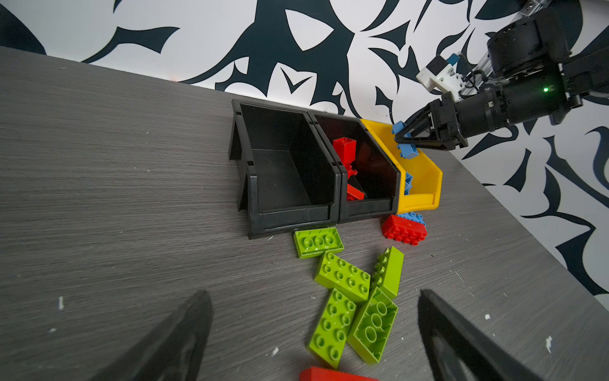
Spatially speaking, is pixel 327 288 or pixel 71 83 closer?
pixel 327 288

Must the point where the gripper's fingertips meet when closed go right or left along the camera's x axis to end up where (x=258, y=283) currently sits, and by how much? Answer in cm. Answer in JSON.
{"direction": "left", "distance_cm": 5.7}

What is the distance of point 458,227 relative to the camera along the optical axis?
454mm

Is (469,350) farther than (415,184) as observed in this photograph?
No

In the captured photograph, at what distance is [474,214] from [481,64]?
1.547ft

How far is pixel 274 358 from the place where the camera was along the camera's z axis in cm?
19.7

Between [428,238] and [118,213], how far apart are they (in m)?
0.460

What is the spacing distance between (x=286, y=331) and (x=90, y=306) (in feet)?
0.556

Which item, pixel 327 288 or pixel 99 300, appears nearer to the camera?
pixel 99 300

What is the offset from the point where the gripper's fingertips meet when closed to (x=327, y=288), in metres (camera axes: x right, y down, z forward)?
(0.021, 0.070, 0.166)

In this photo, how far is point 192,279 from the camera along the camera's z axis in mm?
214

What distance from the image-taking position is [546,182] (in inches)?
22.54

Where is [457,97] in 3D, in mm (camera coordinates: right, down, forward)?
(235, -128, 341)

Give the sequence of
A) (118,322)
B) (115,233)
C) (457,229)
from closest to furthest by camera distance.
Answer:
(118,322), (115,233), (457,229)

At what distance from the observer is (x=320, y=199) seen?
31.1 centimetres

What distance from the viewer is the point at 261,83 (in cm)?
52.6

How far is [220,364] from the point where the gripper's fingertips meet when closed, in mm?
149

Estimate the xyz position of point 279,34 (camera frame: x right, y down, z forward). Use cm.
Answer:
(-7.0, -30.5, 46.9)

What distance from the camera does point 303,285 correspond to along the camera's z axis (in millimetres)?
252

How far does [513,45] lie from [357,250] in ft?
1.103

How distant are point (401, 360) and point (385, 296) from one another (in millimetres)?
63

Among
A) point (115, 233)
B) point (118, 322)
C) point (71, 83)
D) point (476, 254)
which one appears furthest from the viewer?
point (476, 254)

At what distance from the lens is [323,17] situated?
1.547 ft

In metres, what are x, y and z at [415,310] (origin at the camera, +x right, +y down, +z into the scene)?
(0.139, 0.160, 0.284)

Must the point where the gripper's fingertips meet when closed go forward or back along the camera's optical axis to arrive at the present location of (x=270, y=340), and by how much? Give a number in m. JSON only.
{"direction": "forward", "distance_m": 0.111}

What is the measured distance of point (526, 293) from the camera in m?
0.390

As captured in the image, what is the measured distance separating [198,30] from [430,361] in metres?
0.556
